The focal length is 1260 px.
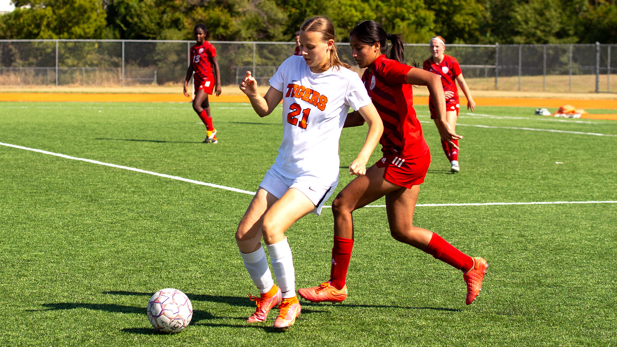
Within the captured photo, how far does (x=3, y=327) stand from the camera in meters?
6.96

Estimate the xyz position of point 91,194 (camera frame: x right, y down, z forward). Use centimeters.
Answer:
(-247, 24, 1438)

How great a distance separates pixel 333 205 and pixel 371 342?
1389mm

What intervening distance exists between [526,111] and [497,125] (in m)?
13.2

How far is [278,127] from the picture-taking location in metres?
31.7

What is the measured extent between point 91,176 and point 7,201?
10.7 feet

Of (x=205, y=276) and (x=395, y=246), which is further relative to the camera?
(x=395, y=246)

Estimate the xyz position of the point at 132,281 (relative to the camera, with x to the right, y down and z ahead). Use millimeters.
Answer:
(-1205, 742, 8641)

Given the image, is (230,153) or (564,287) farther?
(230,153)

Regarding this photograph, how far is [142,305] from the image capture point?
7.78 metres

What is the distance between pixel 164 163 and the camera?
760 inches

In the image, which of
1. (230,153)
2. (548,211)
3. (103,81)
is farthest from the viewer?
(103,81)

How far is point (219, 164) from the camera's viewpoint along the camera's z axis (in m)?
19.4

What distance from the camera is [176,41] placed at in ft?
188

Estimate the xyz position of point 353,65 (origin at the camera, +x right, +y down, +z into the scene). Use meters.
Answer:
(2.45, -5.85, 68.19)

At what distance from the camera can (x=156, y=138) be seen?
25.7 meters

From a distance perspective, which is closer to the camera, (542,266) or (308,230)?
(542,266)

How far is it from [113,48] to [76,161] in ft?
144

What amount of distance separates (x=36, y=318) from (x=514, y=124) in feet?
93.7

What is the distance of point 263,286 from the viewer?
7.52m

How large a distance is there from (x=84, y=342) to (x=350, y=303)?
2.08 metres

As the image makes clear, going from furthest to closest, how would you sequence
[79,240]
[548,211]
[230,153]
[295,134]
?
[230,153] > [548,211] > [79,240] > [295,134]

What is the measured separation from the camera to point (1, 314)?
7.36 metres
